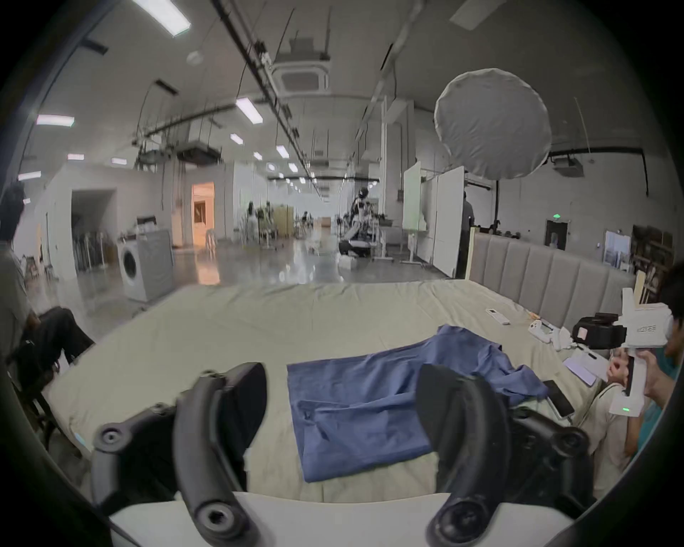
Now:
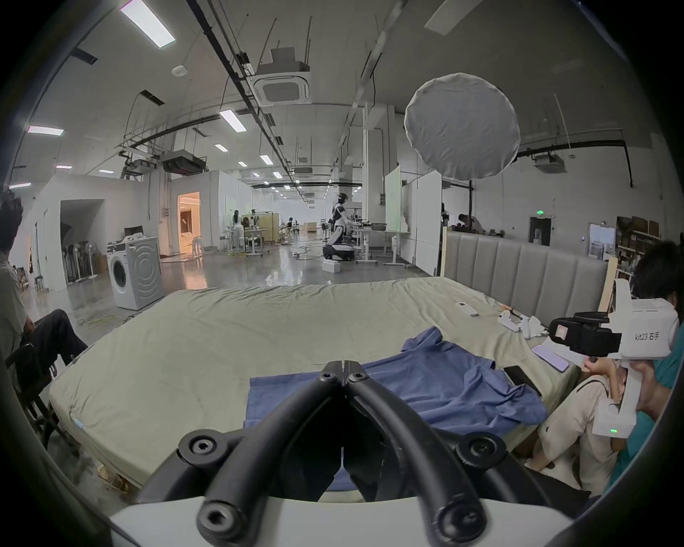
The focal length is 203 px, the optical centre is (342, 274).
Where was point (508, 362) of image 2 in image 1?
[543, 376]
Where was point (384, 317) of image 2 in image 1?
[416, 323]
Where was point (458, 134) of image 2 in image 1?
[488, 132]
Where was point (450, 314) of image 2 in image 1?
[481, 322]
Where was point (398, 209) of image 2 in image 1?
[417, 206]
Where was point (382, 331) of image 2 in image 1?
[416, 340]
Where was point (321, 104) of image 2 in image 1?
[339, 98]
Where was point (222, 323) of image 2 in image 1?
[240, 325]
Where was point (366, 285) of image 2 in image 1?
[391, 285]
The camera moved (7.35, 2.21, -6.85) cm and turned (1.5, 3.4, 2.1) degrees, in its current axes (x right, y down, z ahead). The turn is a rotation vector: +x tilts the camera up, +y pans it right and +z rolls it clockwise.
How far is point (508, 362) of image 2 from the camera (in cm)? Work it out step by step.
Match in image 1: (543, 376)
Lens distortion: too large to triangulate
Depth by eye ~ 46.1 cm
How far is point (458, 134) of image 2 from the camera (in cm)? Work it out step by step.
Match in image 1: (488, 132)
Lens distortion: too large to triangulate
Depth by eye ~ 103.1 cm
